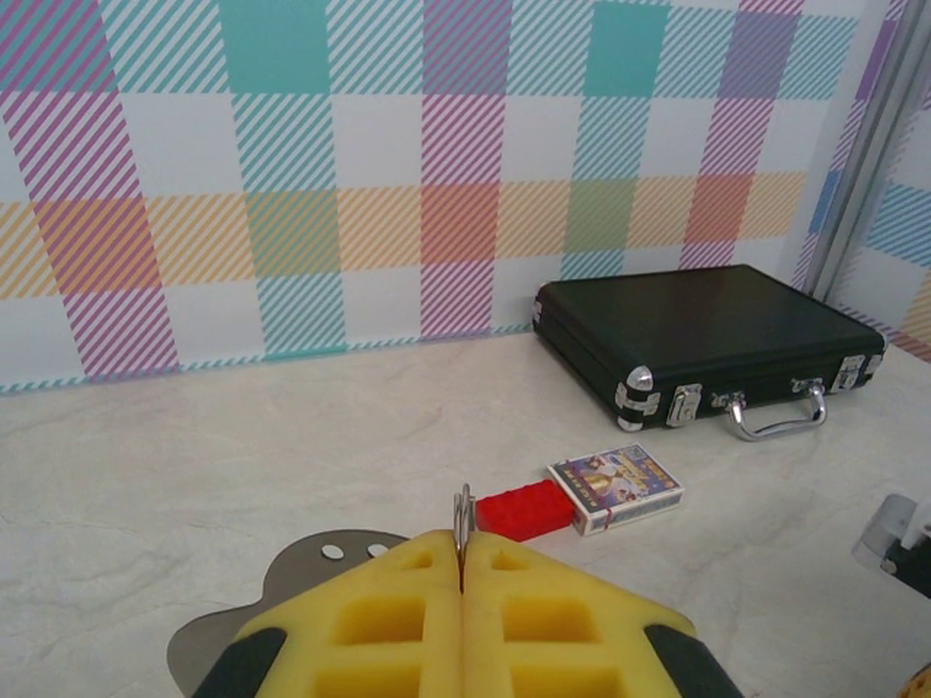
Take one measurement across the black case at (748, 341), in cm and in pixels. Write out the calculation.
Physical span ~ 30.8 cm
Edge pixels: (564, 358), (875, 331)
Span in the image = sqrt((875 - 564)**2 + (358 - 331)**2) = 312 px
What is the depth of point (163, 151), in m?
0.50
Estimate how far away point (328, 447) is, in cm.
47.7
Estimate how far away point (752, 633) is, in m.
0.34
